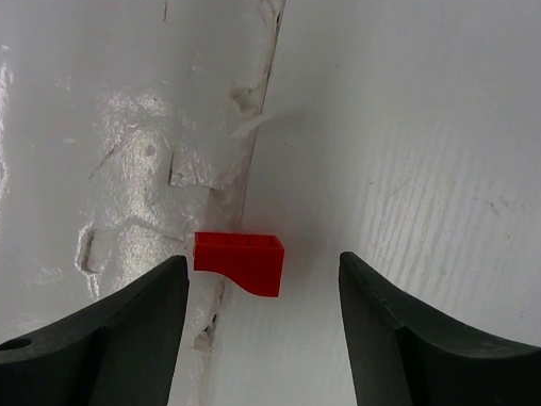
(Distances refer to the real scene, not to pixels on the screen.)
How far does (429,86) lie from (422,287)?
0.076m

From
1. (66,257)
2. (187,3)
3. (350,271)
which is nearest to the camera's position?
(350,271)

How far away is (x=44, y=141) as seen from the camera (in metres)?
0.159

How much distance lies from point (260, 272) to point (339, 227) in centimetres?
3.5

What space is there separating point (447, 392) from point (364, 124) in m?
0.112

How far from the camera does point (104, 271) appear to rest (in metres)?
0.168

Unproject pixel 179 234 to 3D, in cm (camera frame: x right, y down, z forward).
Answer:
(-3.5, 1.2, 16.3)

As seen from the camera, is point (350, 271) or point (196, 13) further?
point (196, 13)

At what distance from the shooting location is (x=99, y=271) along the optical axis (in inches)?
6.62

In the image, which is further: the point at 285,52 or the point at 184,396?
the point at 184,396

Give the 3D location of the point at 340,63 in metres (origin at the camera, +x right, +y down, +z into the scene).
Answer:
(0.025, -0.049, 0.148)

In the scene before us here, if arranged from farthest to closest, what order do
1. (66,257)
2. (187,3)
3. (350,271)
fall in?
1. (66,257)
2. (187,3)
3. (350,271)

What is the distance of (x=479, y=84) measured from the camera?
14.7cm

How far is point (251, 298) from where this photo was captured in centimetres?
16.9

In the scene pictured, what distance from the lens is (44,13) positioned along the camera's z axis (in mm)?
151

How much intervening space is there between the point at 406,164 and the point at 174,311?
96 millimetres

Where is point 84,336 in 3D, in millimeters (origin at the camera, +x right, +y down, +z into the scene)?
(-35, 25, 79)

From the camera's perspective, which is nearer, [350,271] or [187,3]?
[350,271]

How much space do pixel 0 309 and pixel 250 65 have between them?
0.143 m

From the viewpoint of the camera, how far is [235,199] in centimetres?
16.0

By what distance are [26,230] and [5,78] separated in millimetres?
58

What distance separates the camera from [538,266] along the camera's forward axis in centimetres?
15.9

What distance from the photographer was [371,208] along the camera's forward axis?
15.8 cm
